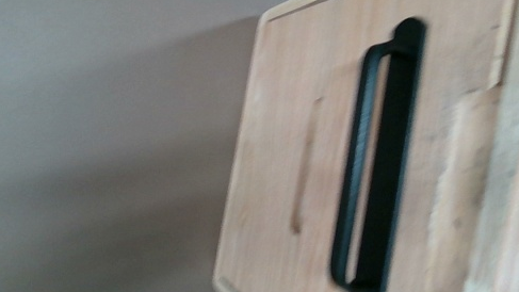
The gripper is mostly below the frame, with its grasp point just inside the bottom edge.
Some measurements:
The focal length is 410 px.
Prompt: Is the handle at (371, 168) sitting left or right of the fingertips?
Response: right

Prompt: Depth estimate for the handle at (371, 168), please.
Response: 25.6 cm

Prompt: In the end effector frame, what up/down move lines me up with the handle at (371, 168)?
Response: 2.7 cm up

